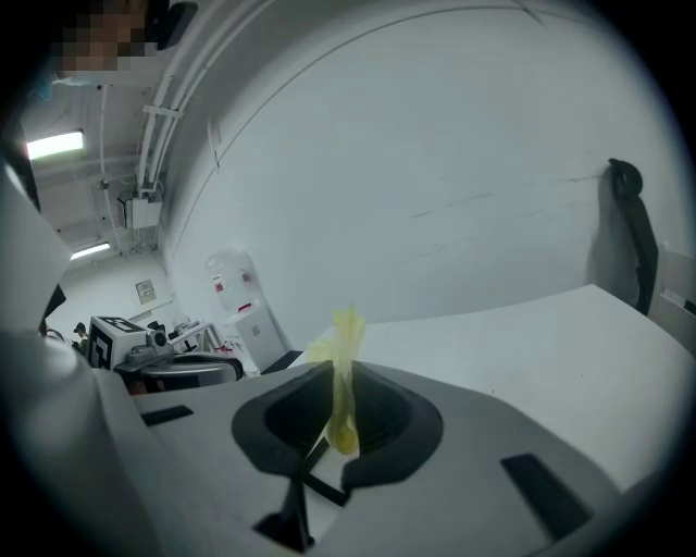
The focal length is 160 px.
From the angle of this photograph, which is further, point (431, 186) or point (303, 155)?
point (303, 155)

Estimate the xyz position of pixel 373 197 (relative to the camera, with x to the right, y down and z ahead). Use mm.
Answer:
(113, -334, 640)

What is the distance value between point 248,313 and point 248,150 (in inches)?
44.07

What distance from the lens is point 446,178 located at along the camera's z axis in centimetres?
50.1

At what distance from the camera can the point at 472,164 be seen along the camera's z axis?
17.37 inches

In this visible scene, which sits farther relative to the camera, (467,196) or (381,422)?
(467,196)

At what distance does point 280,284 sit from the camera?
1.021 m

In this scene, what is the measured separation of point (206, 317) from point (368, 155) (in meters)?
2.769

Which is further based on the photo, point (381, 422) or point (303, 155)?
point (303, 155)

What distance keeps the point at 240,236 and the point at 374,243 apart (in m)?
0.991

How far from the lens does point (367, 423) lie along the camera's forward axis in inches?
3.34

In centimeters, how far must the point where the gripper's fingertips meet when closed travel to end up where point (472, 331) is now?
36.8

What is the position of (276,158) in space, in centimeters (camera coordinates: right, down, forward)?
(-39.8, -68.1, 77.5)

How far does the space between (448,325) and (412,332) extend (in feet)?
0.309

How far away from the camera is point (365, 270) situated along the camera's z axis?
0.743 meters

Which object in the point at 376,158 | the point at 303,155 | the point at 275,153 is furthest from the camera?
the point at 275,153

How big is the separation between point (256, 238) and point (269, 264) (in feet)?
0.670

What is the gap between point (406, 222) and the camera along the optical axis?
0.614 m

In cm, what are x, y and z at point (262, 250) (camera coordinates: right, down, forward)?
(-55.4, -17.7, 100.9)

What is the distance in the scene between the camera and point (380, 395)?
0.255 feet

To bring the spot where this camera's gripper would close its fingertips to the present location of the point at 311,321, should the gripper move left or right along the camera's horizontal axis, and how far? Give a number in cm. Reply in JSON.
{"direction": "left", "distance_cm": 20.8}

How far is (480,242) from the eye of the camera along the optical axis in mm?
508

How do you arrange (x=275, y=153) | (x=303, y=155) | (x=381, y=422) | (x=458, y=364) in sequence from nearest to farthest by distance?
(x=381, y=422) → (x=458, y=364) → (x=303, y=155) → (x=275, y=153)

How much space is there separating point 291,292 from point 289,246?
28.3cm

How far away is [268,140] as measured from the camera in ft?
2.512

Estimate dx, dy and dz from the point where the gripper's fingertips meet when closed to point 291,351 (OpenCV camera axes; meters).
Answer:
(-0.417, 0.527, 1.074)

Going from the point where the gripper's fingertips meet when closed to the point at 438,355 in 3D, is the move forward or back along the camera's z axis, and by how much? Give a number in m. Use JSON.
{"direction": "forward", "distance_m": 0.188}
